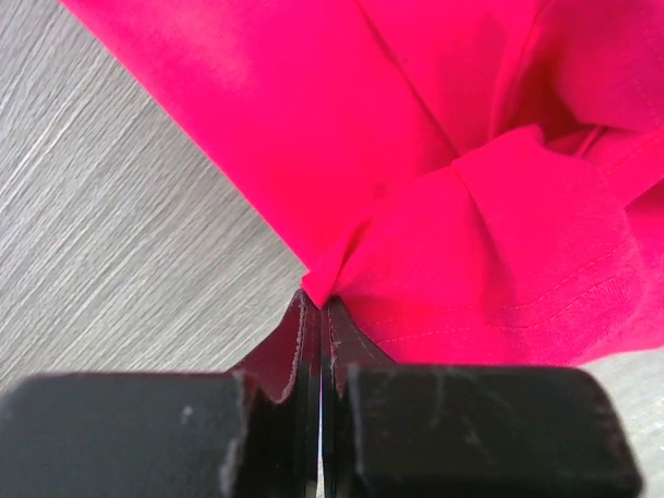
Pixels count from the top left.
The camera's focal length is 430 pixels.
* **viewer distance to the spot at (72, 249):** 9.1 inches
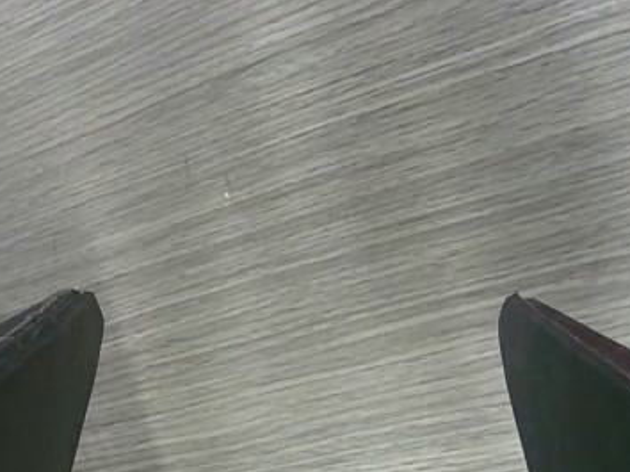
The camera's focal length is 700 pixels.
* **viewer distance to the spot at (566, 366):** 4.5 inches
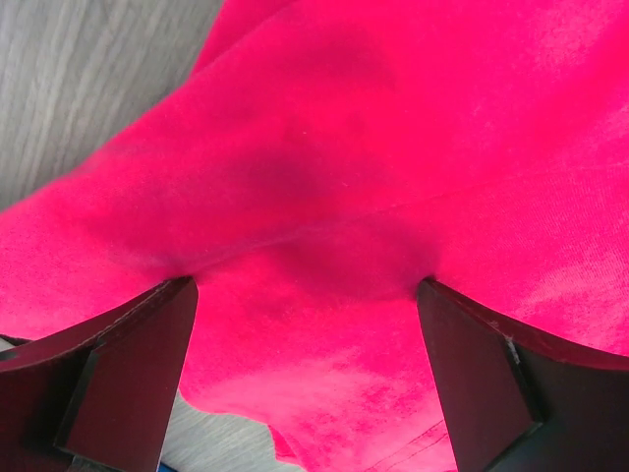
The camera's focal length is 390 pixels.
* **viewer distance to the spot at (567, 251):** 5.0 inches
